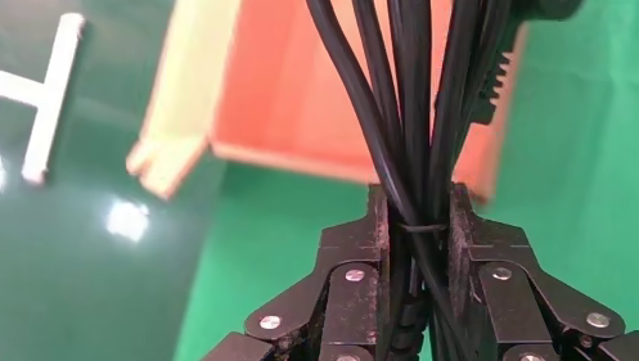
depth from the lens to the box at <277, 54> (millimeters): 404
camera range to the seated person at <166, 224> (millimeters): seated person not visible
